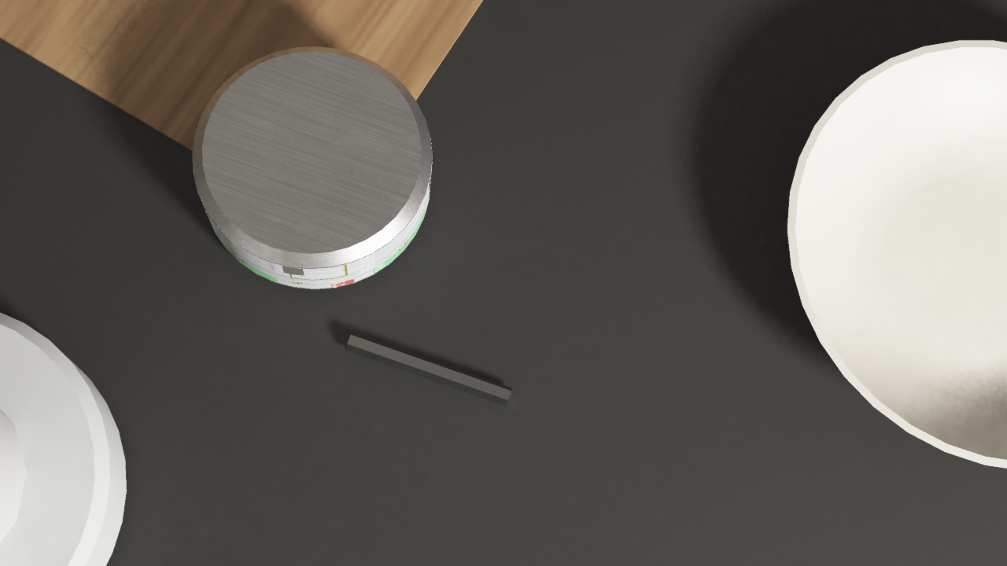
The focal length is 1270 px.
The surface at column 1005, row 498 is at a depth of 47 cm.
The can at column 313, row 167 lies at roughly 45 cm from the camera.
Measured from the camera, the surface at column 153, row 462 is 45 cm away.
